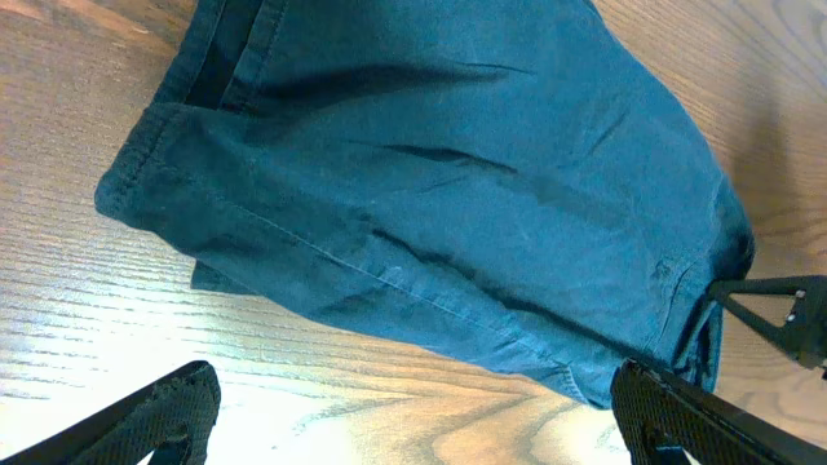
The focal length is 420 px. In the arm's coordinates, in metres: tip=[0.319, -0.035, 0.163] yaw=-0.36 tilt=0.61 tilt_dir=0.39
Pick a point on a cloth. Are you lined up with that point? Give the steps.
Cloth: at (420, 167)
Spot straight below the gripper: (289, 279)
Offset right in the picture ≈ 0.082 m
Offset up in the picture ≈ 0.065 m
Picture right, in the arm's axes = (cos(yaw), sin(yaw)) = (cos(-0.36), sin(-0.36)) = (0.936, -0.352)
Picture up, in the arm's axes = (-sin(yaw), cos(yaw)) = (0.352, 0.936)
Move = offset right × picture right + offset up × picture up = 0.082 × (0.936, -0.352) + 0.065 × (0.352, 0.936) = (0.100, 0.032) m
Target = tip + move = (0.319, -0.035) + (0.100, 0.032) = (0.419, -0.003) m
Length of the move = √(0.100² + 0.032²) = 0.105 m
Lined up (within 0.02 m)? 0.105 ≥ 0.02, so no
